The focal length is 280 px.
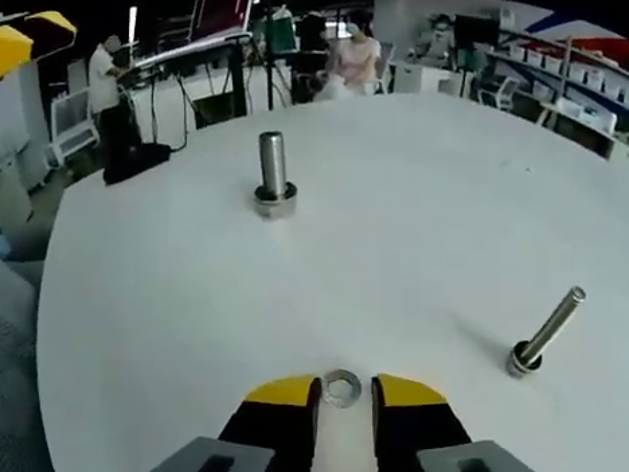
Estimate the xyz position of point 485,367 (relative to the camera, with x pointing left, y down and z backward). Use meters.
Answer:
(-0.089, 0.069, -0.118)

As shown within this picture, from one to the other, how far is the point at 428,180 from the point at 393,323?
19.3 cm

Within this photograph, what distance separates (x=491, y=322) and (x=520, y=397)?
0.171 feet

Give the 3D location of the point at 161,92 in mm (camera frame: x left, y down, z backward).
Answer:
(1043, -970, -1530)

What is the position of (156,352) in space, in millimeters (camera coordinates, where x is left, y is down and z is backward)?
(91, 64, -133)

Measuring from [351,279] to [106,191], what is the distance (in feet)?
1.145

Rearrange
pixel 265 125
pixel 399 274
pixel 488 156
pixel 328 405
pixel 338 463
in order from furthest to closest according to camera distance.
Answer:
pixel 265 125
pixel 488 156
pixel 399 274
pixel 328 405
pixel 338 463

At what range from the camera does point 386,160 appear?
12.83 inches

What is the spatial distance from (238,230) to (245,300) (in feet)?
0.242

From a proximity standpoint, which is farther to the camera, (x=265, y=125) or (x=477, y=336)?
(x=265, y=125)

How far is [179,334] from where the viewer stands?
5.66 inches

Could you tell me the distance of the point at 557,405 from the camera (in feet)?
0.290

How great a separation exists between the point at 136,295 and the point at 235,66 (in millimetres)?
735

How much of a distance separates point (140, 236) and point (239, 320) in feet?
0.470

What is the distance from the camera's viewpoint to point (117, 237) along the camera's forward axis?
22.3 cm

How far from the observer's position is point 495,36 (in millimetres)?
2562

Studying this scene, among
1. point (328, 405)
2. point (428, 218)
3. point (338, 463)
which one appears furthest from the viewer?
point (428, 218)

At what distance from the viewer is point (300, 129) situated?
43.5 centimetres

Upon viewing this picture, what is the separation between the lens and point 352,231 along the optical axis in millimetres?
214

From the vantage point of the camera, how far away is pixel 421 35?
4.112 metres

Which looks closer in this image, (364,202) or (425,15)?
(364,202)

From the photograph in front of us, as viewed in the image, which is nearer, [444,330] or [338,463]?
[338,463]

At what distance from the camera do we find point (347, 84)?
2001 mm
